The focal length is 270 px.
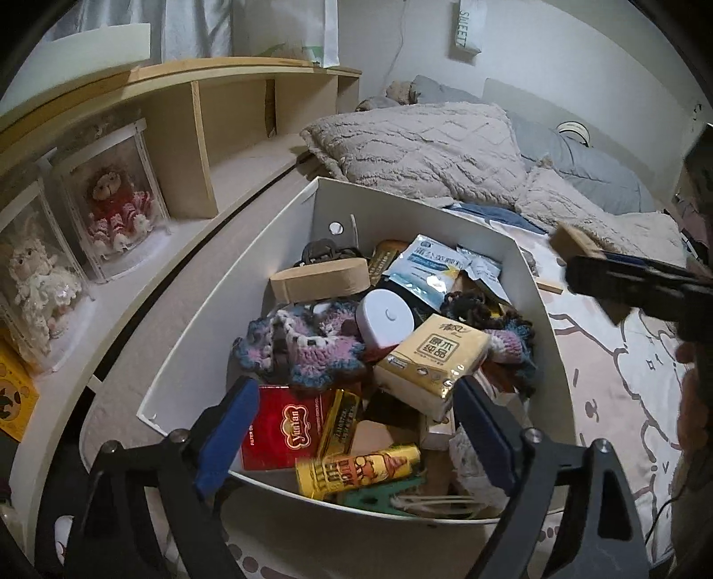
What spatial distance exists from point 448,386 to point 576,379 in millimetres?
296

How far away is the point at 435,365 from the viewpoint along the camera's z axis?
16.5 cm

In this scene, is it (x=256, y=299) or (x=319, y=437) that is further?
(x=256, y=299)

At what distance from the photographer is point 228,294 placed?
17.6 centimetres

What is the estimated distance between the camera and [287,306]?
235 mm

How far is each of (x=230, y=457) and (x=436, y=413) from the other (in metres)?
0.120

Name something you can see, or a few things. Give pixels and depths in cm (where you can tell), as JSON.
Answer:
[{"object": "beige knitted pillow", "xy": [424, 147], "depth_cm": 55.0}, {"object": "grey quilt", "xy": [592, 169]}, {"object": "white box", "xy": [553, 356], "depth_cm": 18.3}, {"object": "yellow printed tube", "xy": [356, 472], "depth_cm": 14.2}, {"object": "wooden shelf", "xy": [178, 147], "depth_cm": 31.7}, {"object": "plaque", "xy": [575, 242], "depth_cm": 10.1}]

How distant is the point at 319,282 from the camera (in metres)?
0.229

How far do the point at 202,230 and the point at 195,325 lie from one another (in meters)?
0.325

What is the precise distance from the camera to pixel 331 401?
0.175 metres

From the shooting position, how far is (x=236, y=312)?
0.196 metres

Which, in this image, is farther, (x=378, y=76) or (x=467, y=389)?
(x=378, y=76)

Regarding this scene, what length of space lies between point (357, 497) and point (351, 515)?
0.195 ft

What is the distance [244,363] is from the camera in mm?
193

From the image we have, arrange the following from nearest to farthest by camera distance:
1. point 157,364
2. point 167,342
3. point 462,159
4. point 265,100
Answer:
1. point 157,364
2. point 167,342
3. point 462,159
4. point 265,100

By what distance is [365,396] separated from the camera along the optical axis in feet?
0.601

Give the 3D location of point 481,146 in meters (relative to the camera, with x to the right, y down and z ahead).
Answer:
(0.362, -0.452, 0.615)

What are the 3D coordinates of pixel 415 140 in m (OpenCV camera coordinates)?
(0.149, -0.394, 0.555)
